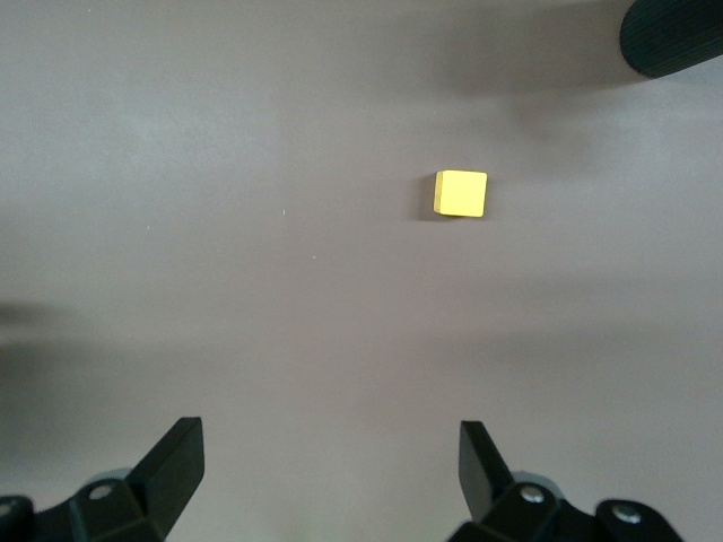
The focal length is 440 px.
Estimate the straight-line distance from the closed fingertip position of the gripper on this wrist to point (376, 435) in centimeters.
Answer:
47.2

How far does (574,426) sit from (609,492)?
4.73 inches

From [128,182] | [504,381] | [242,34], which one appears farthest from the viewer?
[504,381]

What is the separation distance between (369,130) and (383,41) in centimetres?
10.2

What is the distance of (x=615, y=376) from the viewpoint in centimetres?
58.5

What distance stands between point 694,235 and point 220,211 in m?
0.60

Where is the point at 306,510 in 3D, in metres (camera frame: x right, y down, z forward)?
(-0.083, 0.345, 0.628)

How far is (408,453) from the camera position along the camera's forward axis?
60.9cm

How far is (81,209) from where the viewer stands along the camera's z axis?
1.798 ft

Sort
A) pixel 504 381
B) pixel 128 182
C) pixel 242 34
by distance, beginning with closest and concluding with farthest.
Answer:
1. pixel 242 34
2. pixel 128 182
3. pixel 504 381

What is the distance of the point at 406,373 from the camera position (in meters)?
0.59

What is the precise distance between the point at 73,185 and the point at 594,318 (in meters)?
0.69

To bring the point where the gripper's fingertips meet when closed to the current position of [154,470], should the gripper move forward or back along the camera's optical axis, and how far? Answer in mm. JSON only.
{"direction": "back", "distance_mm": 48}

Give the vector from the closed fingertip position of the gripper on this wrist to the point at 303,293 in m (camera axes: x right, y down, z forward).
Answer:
(-0.068, -0.034, 0.403)

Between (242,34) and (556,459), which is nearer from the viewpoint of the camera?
(242,34)

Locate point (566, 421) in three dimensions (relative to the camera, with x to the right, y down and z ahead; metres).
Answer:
(0.278, 0.205, 0.598)

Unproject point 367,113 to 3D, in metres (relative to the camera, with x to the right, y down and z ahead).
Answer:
(0.004, -0.191, 0.524)

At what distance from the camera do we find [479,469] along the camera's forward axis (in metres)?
0.12

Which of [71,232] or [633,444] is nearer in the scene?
[71,232]

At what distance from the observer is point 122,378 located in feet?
1.94

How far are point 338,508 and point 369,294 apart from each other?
322mm

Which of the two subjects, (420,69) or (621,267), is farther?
(621,267)

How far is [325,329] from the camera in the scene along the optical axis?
0.58 m

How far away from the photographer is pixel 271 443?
608 mm

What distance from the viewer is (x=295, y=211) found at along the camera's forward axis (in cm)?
54.7

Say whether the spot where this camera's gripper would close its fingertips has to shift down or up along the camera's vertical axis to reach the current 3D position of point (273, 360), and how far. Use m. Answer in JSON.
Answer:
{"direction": "down", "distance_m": 0.058}

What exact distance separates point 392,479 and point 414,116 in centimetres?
49.0
